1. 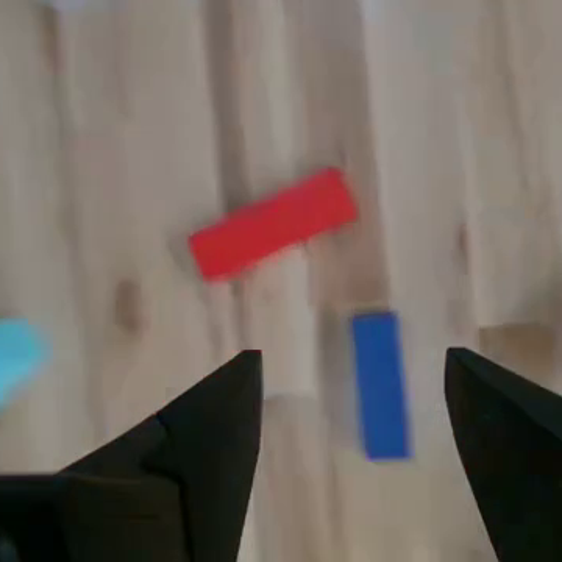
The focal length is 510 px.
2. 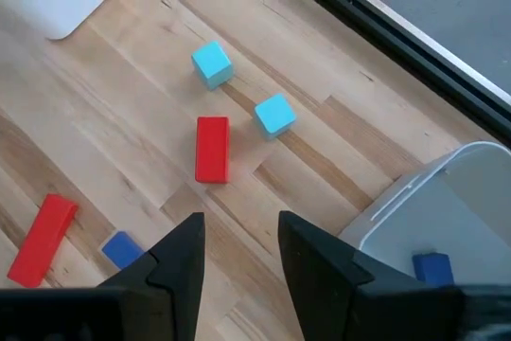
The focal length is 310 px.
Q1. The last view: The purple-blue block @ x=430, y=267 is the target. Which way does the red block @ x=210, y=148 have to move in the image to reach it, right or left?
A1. right

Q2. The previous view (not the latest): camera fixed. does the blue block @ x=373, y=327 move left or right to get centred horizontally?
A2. left

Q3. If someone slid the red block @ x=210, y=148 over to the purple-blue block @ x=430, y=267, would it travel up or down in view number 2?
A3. down

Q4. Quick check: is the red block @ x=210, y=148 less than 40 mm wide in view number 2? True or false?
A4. true

